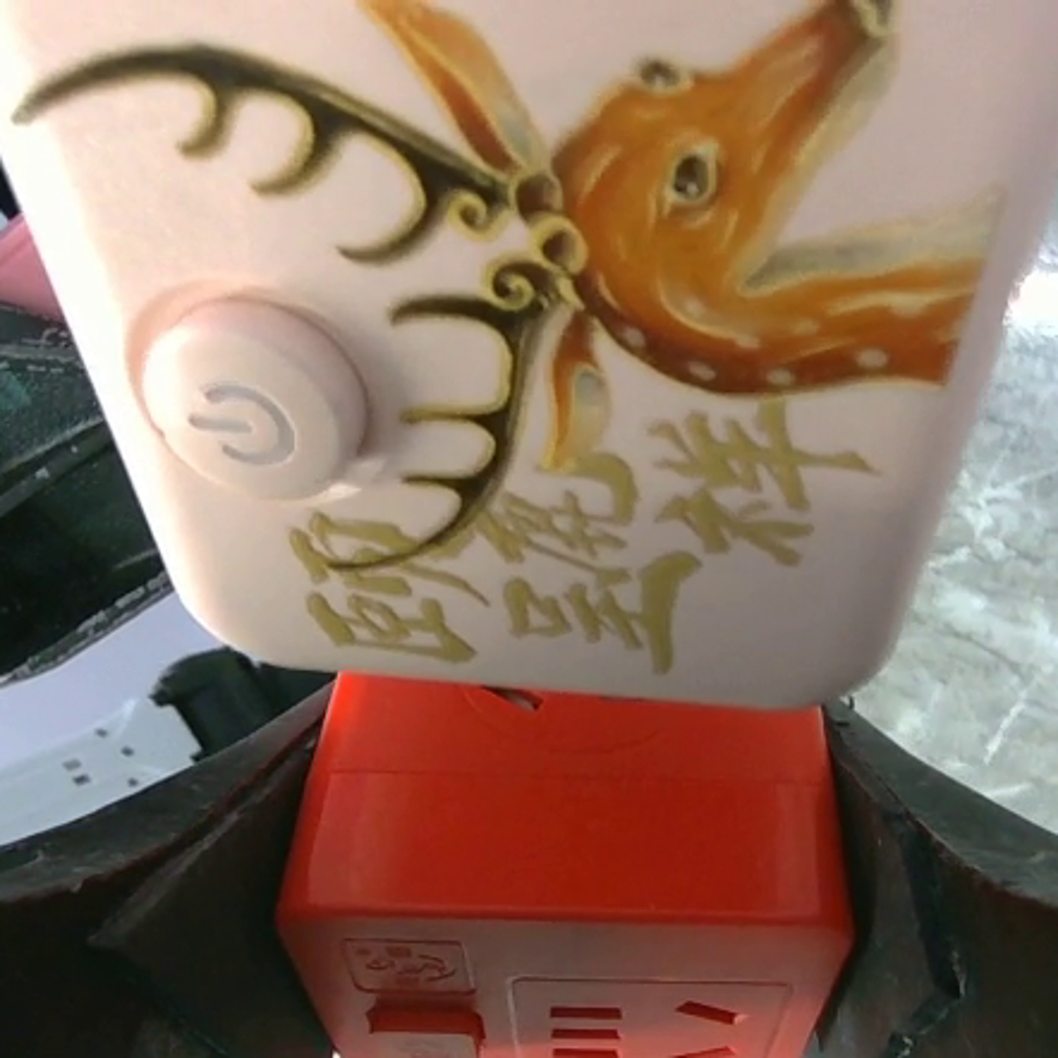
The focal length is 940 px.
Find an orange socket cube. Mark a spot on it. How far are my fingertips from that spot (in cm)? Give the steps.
Where the fingertips would meet: pixel (585, 687), depth ≈ 14.9 cm
Orange socket cube: pixel (568, 908), depth ≈ 9.1 cm
Forward = object depth - fingertip depth = 9.1 - 14.9 = -5.8 cm
Right of the fingertips ≈ 0.0 cm
Down from the fingertips ≈ 1.4 cm
Distance = √(forward² + right² + down²) = √((-5.8)² + 0.0² + 1.4²) = 6.0 cm
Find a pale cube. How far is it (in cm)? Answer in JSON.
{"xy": [530, 336], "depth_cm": 5.7}
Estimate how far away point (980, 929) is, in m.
0.066
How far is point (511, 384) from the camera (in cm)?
5.9
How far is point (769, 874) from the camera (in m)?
0.094
